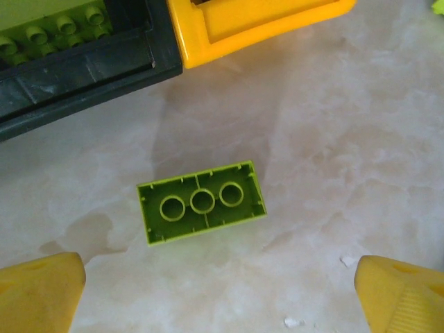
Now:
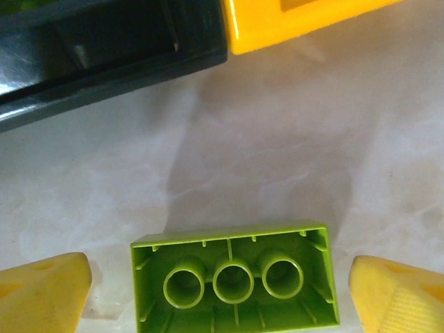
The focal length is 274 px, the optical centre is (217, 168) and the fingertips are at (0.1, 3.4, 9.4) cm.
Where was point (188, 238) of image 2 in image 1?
[172, 178]
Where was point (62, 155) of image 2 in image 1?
[74, 145]
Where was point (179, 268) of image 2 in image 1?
[168, 196]
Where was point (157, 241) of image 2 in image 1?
[153, 182]
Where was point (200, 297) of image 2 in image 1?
[183, 212]
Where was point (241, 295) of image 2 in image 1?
[208, 206]
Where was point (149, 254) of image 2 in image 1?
[148, 193]
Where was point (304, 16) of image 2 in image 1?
[223, 46]
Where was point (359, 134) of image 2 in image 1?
[269, 113]
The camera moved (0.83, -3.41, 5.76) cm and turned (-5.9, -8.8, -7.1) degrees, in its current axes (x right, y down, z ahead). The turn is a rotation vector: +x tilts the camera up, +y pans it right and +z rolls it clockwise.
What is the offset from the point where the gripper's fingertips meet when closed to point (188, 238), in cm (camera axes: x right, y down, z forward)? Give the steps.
Match in image 1: (172, 178)
Lens distortion: small
Corrected for the turn = (172, 178) rotated by (5.9, 8.8, 7.1) degrees = (215, 147)
Disparity in y = 147 − 238 = -91 px
Pixels from centre = 147 − 168 = -21 px
Depth = (focal length × move down − pixels from centre × move ahead) ÷ disparity = (274 × (-3.41) − (-21) × 5.76) ÷ (-91) = (-934.34 − (-120.96)) ÷ (-91) = -813.38 ÷ (-91) = 8.9 cm
Right of the camera = (x − centre x) × depth ÷ focal length = (188 − 217) × 8.9 ÷ 274 = -0.9 cm
Down from the camera = (y − centre y) × depth ÷ focal length = (238 − 168) × 8.9 ÷ 274 = 2.3 cm
Offset = (right, down, depth) − fingertips = (-0.9, 2.3, 8.9) − (0.1, 3.4, 9.4) = (-1.0, -1.1, -0.5) cm
Would the fingertips close on that exact spot? maybe
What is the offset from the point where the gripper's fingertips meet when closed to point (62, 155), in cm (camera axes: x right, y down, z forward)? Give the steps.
Match in image 1: (74, 145)
Lens distortion: small
Corrected for the turn = (74, 145) rotated by (5.9, 8.8, 7.1) degrees = (127, 104)
Disparity in x = 127 − 62 = 65 px
Pixels from centre = 127 − 217 = -90 px
Depth = (focal length × move right − pixels from centre × move ahead) ÷ disparity = (274 × 0.83 − (-90) × 5.76) ÷ 65 = (227.42 − (-518.4)) ÷ 65 = 745.82 ÷ 65 = 11.5 cm
Right of the camera = (x − centre x) × depth ÷ focal length = (62 − 217) × 11.5 ÷ 274 = -6.5 cm
Down from the camera = (y − centre y) × depth ÷ focal length = (155 − 168) × 11.5 ÷ 274 = -0.5 cm
Offset = (right, down, depth) − fingertips = (-6.5, -0.5, 11.5) − (0.1, 3.4, 9.4) = (-6.6, -3.9, 2.1) cm
Would the fingertips close on that exact spot? no
